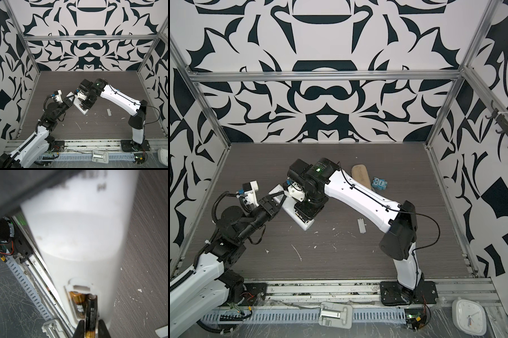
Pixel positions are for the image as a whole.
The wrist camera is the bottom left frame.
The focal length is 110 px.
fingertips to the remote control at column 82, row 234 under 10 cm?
Yep

